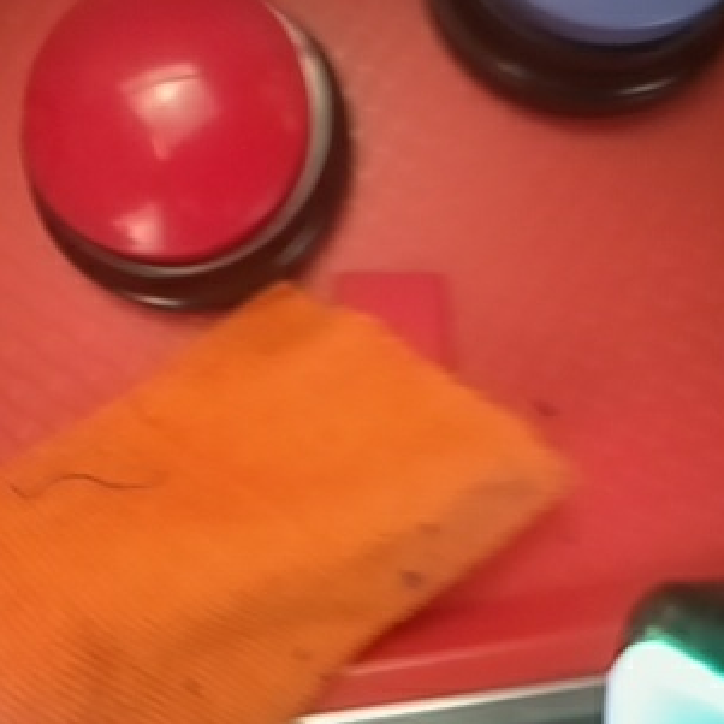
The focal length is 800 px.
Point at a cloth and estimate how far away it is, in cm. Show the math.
Location: (227, 539)
Endpoints: (133, 389), (332, 681)
Size in pixels = √((332 − 133)² + (681 − 389)²) = 353 px
Real size ≈ 9.2 cm
Depth = focal length × real size / size in pixels = 800 × 9.2 / 353 = 20.8 cm
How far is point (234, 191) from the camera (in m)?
0.191
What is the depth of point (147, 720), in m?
0.192
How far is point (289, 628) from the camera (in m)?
0.192
